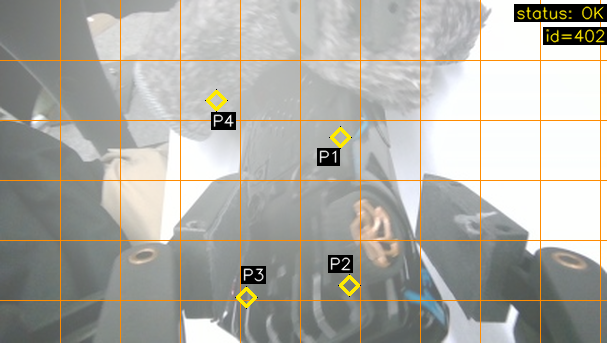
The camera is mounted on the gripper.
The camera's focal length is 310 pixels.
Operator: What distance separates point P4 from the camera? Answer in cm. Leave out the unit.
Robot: 14.2
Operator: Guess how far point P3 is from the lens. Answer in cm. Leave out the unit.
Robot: 8.3
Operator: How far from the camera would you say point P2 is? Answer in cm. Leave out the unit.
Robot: 7.3
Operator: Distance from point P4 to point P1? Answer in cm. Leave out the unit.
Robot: 7.5
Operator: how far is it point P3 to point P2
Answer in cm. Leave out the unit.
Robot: 2.9
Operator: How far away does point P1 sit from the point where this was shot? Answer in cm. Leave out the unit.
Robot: 9.1
